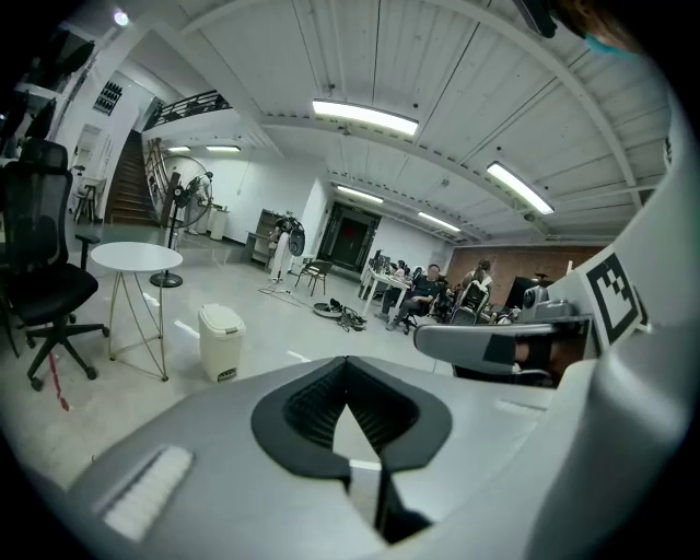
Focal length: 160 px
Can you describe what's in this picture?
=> A wide fisheye view of a large white workshop-like room with a gripper in the foreground, an office chair, a small round table, fans, and people sitting near desks in the back.
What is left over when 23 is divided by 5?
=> 3
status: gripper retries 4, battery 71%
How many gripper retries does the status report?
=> 4 retries
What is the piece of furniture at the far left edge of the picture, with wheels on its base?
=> A black office chair
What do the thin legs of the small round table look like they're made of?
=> Metal
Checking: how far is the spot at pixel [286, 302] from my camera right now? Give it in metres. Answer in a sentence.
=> It's about 2.28 meters away.
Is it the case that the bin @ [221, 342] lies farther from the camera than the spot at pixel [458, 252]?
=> No
